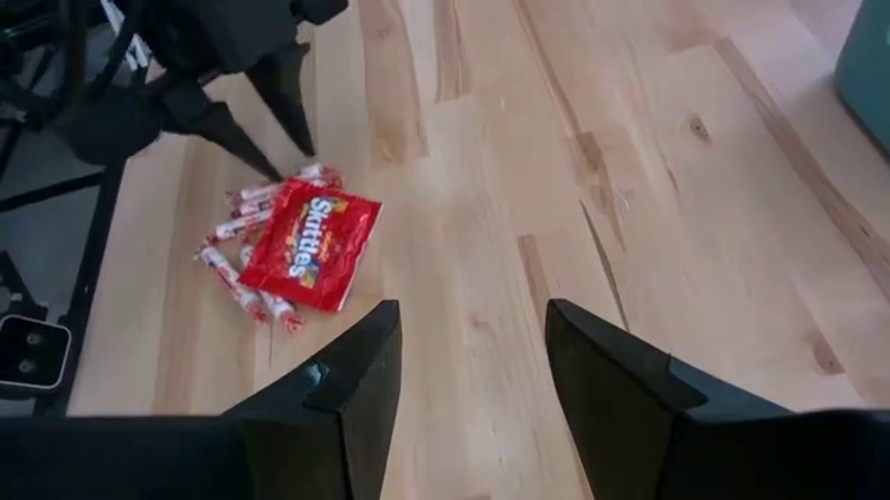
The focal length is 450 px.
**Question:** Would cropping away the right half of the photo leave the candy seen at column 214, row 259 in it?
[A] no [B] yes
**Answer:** B

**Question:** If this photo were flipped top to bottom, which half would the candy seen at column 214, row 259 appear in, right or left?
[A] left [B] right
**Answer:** A

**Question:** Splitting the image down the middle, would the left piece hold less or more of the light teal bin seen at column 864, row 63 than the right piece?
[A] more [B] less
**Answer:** B

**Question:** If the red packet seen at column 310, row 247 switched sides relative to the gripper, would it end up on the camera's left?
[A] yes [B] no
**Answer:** B

